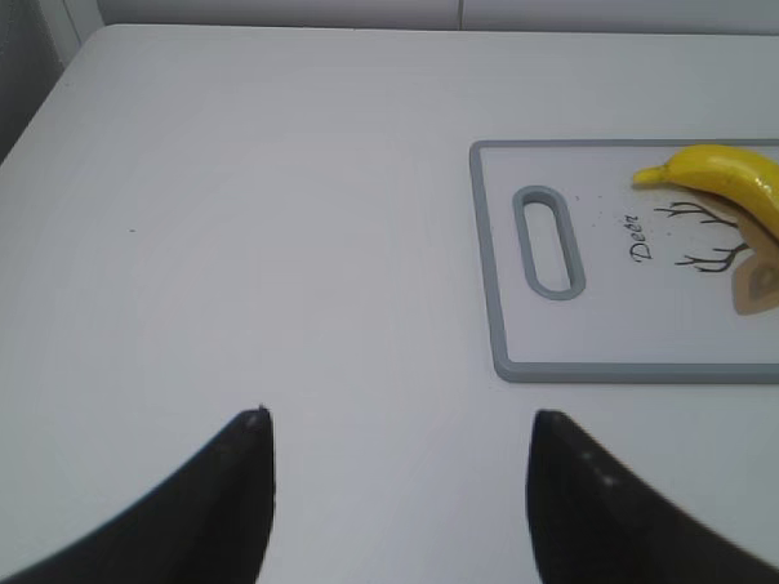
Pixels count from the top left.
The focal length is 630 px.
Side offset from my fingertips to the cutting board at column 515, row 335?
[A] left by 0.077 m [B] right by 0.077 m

B

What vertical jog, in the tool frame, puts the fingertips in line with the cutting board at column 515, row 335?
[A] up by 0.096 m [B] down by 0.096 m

B

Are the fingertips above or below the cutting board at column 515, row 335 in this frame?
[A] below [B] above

A

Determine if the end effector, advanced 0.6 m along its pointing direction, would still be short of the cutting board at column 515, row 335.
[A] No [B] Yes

A

